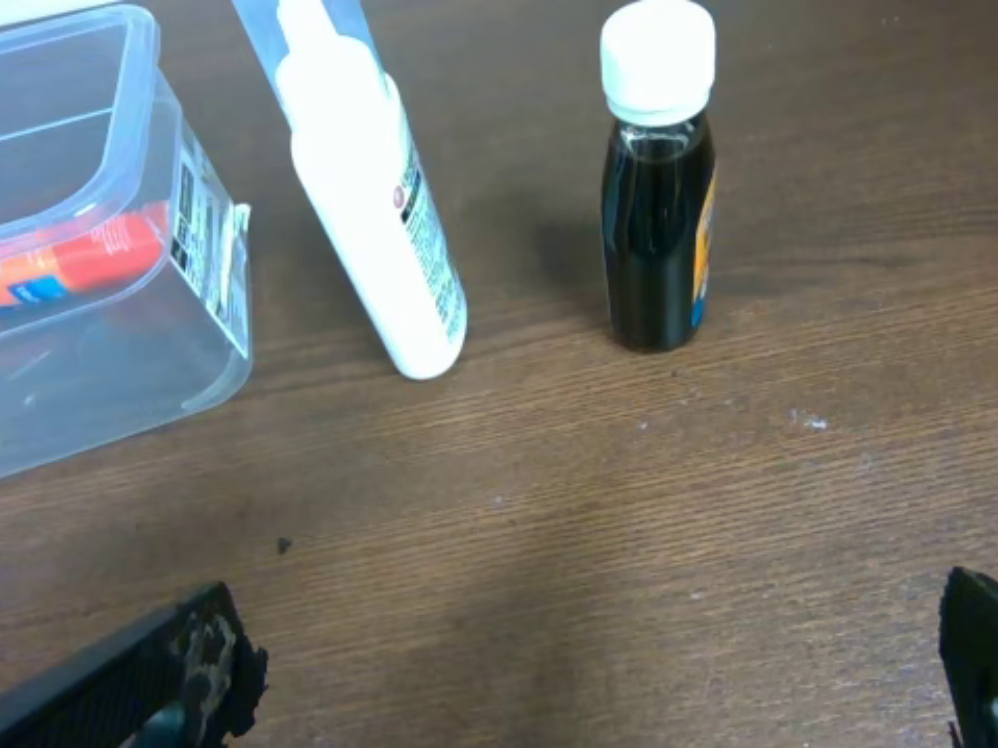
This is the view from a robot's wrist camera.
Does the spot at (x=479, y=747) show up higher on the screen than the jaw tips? no
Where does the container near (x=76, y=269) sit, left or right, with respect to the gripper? left
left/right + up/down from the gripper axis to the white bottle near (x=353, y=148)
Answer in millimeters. left: 58 millimeters, then up: 50 millimeters
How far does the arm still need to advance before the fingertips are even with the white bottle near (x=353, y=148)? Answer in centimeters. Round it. 12 centimeters
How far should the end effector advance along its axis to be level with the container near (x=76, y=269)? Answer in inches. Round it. 5 inches
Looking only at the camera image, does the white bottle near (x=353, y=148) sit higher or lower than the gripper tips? higher
